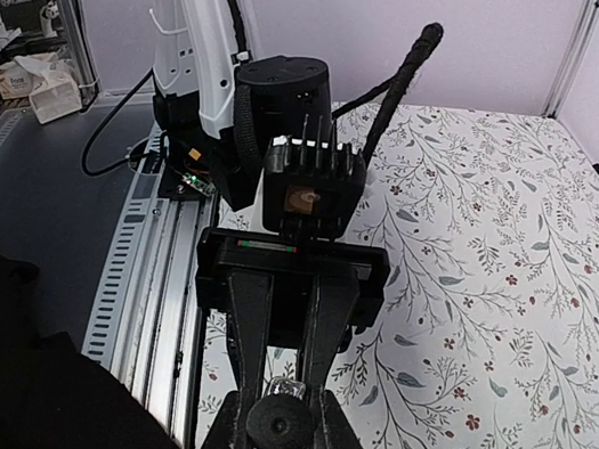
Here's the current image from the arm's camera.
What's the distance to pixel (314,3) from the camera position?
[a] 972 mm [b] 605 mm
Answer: b
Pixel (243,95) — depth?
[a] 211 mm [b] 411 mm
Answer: a
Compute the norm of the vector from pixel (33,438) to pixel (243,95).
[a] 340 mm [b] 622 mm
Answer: a
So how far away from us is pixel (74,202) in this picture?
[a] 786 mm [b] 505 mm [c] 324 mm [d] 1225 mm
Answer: b
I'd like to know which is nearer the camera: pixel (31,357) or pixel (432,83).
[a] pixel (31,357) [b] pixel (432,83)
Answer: a
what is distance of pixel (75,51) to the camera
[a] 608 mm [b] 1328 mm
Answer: a
